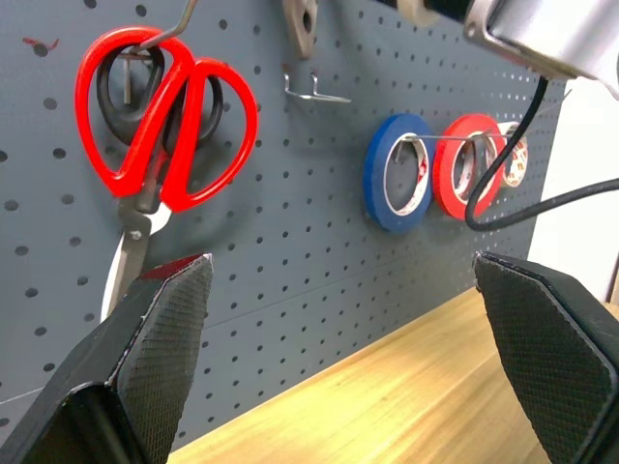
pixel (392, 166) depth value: 37.2 centimeters
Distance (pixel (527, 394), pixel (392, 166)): 31.1 centimeters
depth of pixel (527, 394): 7.9 centimeters
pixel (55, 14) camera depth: 18.8 centimeters
